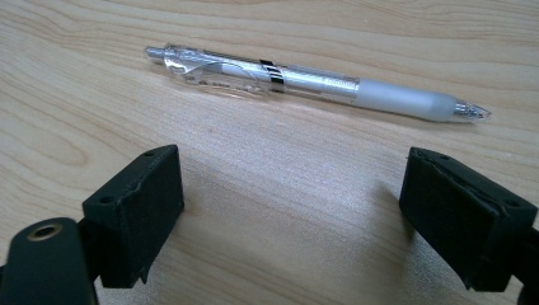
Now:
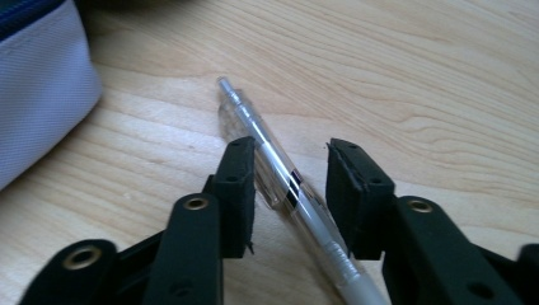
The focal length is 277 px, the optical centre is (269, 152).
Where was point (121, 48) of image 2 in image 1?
out of view
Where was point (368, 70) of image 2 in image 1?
out of view
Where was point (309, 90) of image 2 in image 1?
out of view
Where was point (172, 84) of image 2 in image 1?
out of view
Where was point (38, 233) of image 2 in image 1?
[114, 82]
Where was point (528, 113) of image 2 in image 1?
out of view
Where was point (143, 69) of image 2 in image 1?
out of view
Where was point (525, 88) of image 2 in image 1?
out of view
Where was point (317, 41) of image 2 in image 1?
out of view
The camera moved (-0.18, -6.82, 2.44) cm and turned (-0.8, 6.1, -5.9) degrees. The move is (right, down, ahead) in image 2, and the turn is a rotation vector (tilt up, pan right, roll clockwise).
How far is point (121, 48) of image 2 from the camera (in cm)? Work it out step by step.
Same point in image 1: out of view, so can't triangulate
Depth: about 13.0 cm
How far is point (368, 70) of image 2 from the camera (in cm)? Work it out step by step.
Same point in image 1: out of view, so can't triangulate
Depth: about 14.9 cm
